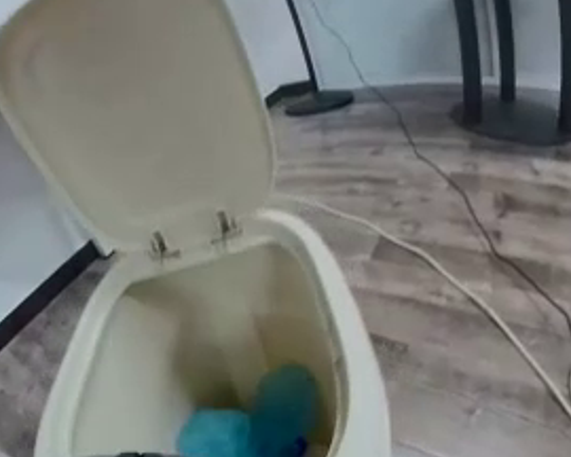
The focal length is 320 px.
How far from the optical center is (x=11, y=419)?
1.738 ft

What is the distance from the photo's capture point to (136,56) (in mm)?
212

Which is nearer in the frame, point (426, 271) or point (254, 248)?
point (254, 248)

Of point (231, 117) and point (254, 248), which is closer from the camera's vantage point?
point (231, 117)

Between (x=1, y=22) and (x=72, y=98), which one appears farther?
(x=1, y=22)

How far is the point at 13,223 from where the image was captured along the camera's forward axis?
32.53 inches

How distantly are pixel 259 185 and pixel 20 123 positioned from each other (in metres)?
0.210

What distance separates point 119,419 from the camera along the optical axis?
0.232m

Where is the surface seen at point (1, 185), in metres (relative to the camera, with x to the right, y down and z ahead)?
(-0.890, -0.199, 0.784)

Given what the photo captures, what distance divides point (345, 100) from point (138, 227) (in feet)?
6.144

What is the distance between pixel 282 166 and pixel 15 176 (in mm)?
1031

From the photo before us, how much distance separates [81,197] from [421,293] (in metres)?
0.684

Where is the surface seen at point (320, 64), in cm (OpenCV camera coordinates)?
(28.1, -108.1, 223.0)

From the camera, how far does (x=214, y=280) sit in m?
0.328

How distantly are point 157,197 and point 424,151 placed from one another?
3.985 feet

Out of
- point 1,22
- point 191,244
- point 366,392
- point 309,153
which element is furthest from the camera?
point 309,153

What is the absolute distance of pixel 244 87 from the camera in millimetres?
242

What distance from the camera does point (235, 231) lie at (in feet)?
1.012

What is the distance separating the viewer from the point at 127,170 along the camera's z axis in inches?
10.09

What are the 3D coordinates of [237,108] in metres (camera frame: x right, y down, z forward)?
(-0.032, -0.092, 0.251)

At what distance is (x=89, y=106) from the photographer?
8.64 inches

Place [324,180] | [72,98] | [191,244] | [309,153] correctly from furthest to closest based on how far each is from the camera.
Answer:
[309,153] → [324,180] → [191,244] → [72,98]

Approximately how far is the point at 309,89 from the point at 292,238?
2.274 m
